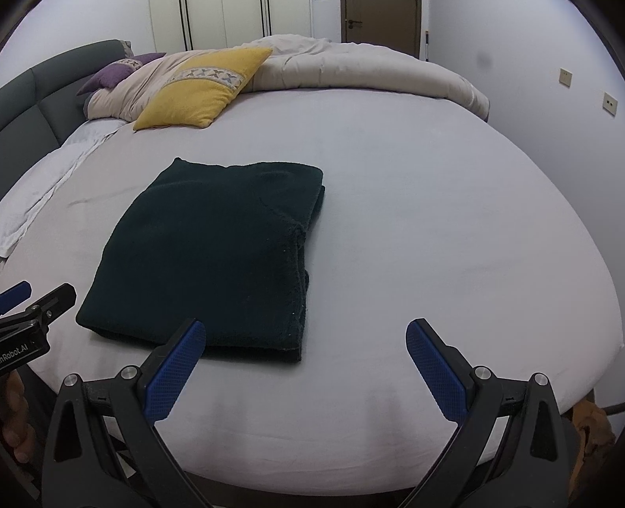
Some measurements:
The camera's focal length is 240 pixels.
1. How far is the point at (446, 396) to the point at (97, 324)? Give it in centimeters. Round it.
25
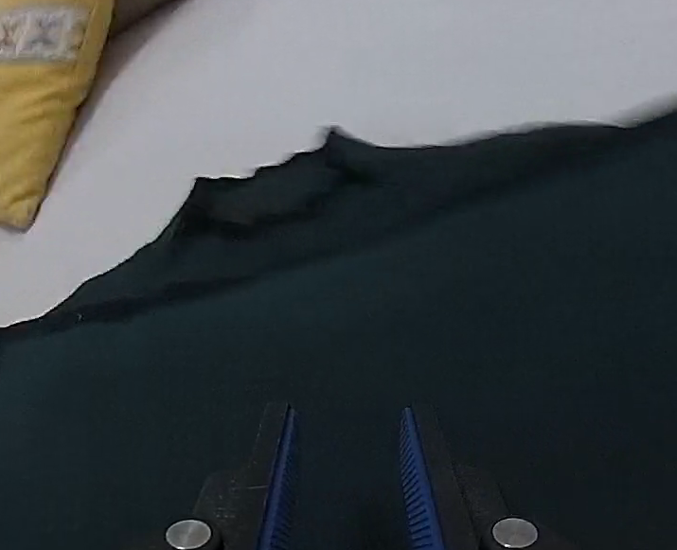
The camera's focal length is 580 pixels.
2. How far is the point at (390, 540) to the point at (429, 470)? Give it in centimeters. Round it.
7
